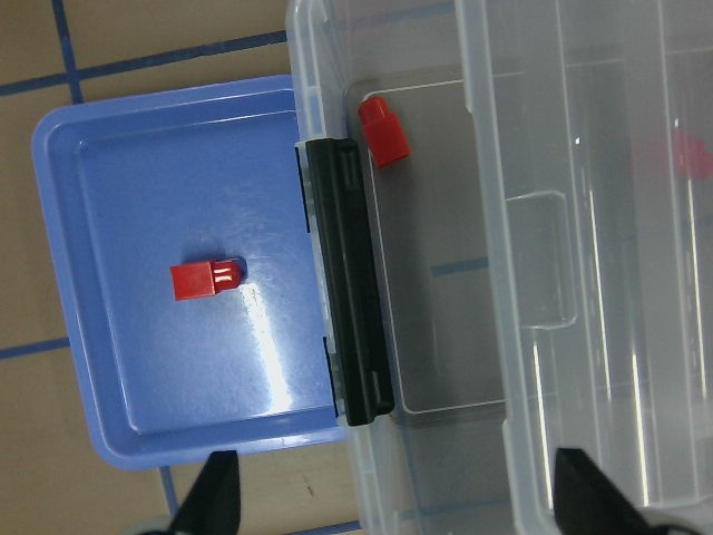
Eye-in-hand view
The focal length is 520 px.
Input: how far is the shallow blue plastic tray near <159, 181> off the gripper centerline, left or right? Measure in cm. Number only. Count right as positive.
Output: -19.8
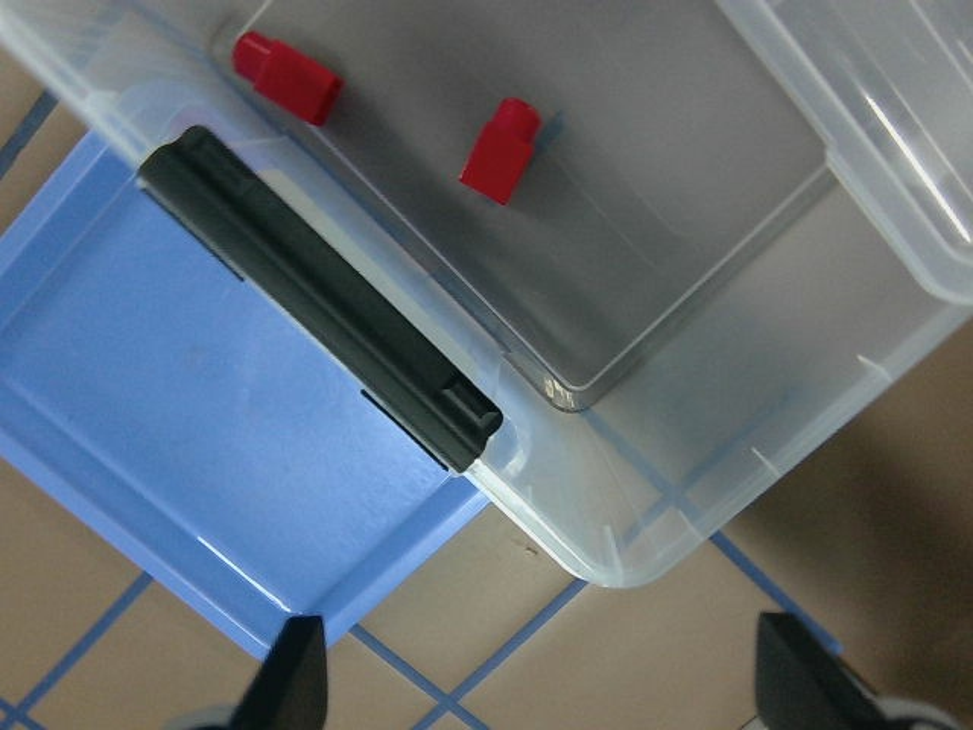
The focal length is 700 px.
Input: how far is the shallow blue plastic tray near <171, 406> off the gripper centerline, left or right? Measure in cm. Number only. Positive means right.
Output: -23.0
